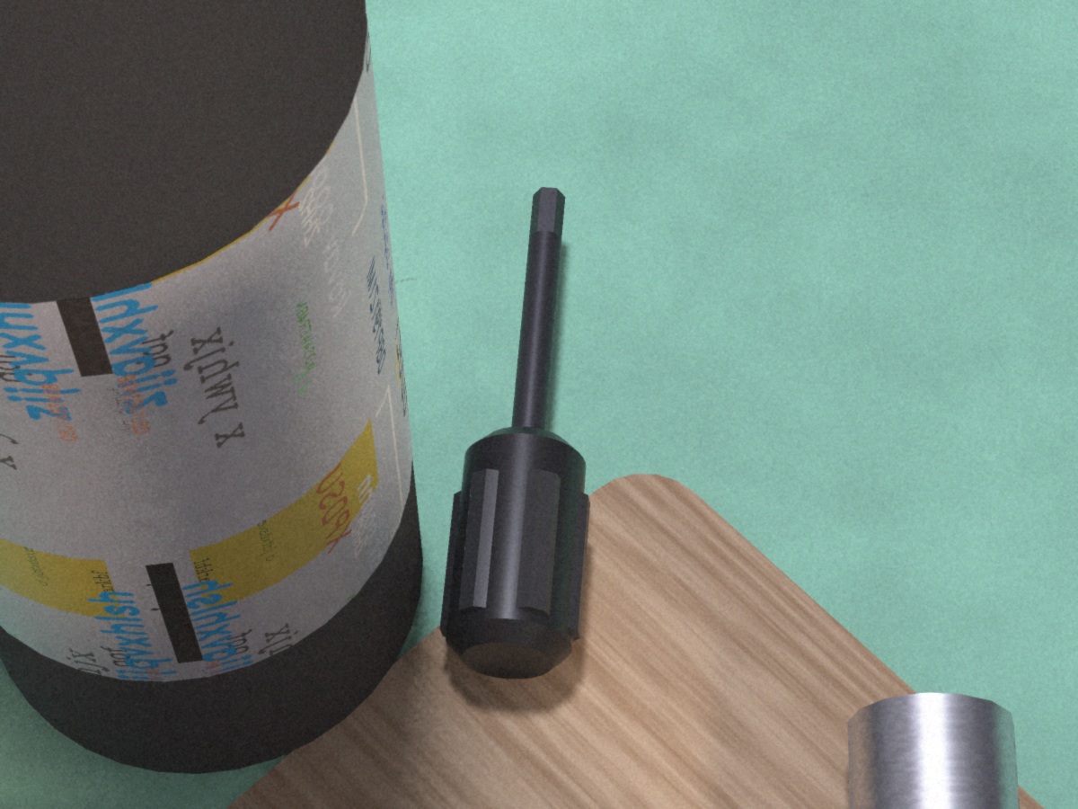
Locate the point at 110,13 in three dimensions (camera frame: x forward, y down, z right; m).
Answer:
(0.240, -0.039, -0.042)

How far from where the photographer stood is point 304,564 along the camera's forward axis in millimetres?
354

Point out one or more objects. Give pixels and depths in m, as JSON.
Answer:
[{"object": "screwdriver", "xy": [521, 504], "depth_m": 0.405}]

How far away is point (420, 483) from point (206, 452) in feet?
0.403

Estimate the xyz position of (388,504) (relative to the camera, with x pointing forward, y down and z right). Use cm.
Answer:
(37.2, 1.5, -2.3)

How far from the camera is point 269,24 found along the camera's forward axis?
0.255m

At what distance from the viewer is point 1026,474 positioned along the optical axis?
43.4 centimetres

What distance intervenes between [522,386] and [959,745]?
100 millimetres

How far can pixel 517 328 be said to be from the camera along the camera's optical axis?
1.472ft

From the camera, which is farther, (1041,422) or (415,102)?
(415,102)

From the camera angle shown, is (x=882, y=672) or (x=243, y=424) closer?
(x=243, y=424)

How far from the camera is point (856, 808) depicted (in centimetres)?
38.5

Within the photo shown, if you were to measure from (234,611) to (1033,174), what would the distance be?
7.59 inches

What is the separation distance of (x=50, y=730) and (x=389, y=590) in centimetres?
6.6

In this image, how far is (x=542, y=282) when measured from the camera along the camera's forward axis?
435mm

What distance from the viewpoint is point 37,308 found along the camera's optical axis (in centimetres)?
27.5

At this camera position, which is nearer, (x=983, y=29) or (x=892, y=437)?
(x=892, y=437)

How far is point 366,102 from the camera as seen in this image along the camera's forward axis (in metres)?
0.295
